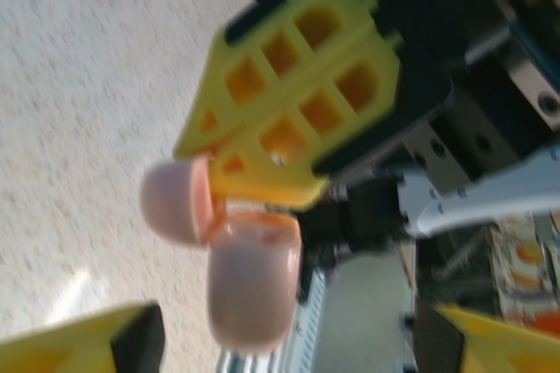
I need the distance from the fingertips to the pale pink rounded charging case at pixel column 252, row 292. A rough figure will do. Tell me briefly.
Estimated at 1 cm.
